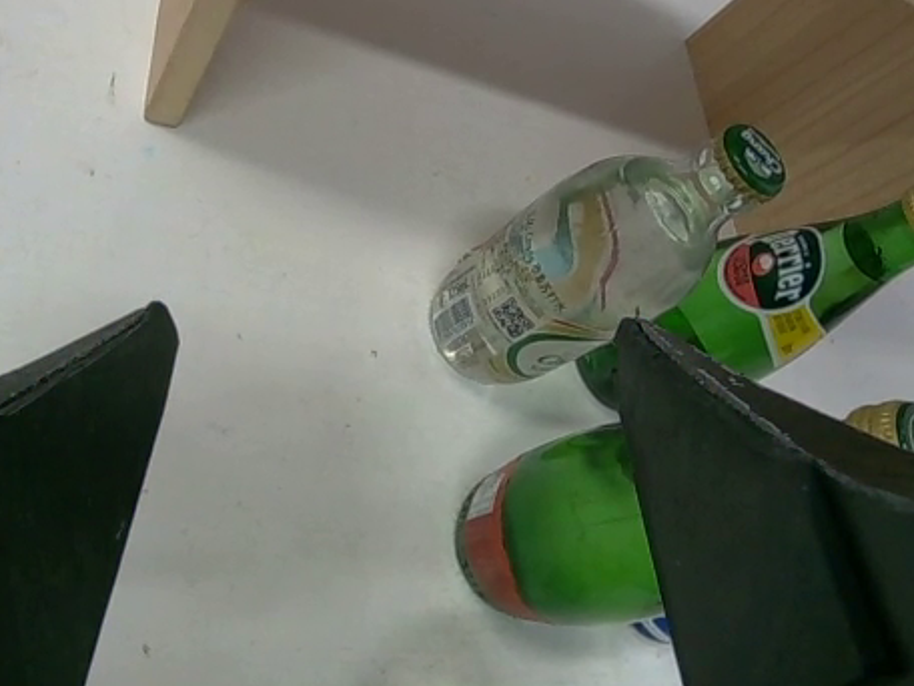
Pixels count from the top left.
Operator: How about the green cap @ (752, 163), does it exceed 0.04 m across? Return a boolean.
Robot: False
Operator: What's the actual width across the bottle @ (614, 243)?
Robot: For the bottle @ (614, 243), the width is 0.054 m.
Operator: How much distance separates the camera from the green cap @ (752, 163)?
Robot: The distance between the lens and the green cap @ (752, 163) is 0.250 m.
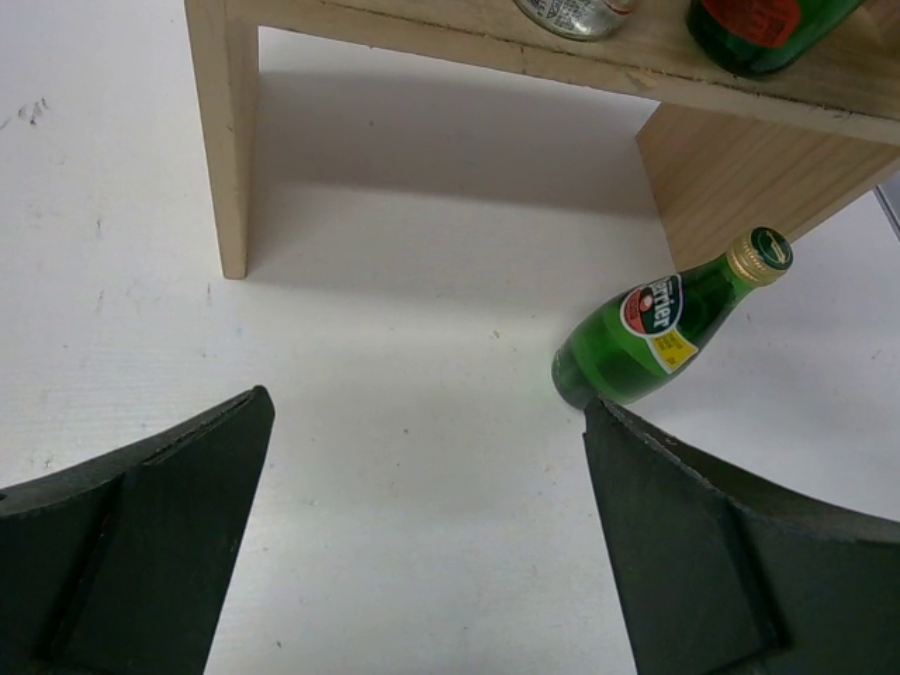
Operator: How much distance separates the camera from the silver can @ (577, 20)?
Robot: The distance between the lens and the silver can @ (577, 20) is 0.230 m.
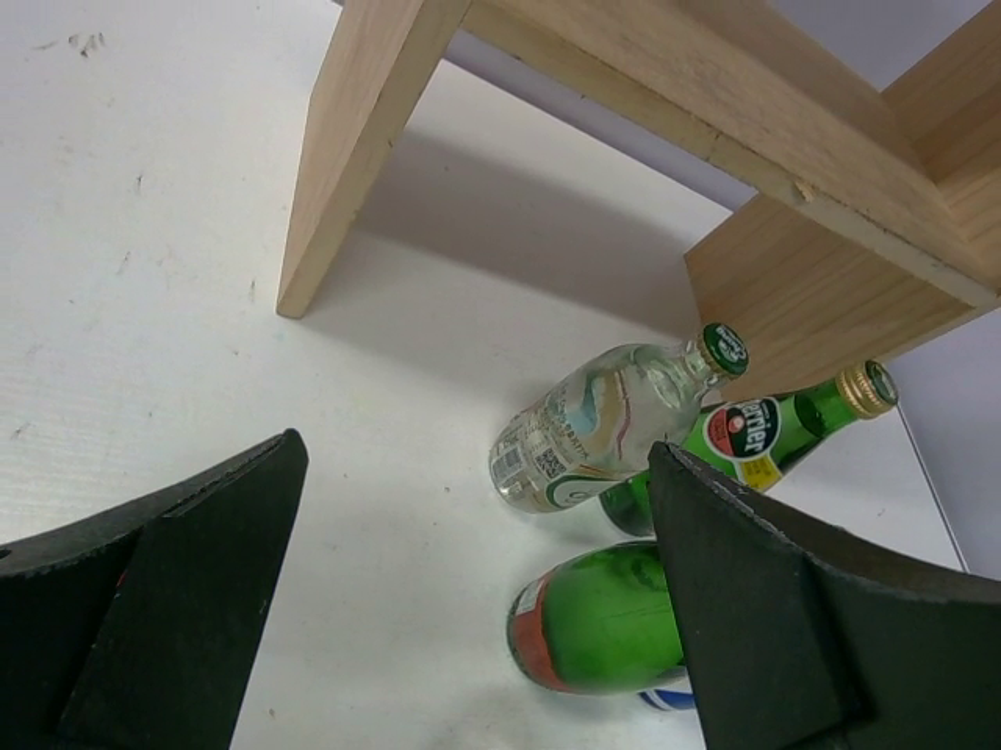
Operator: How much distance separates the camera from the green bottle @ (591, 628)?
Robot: The distance between the lens and the green bottle @ (591, 628) is 0.277 m.
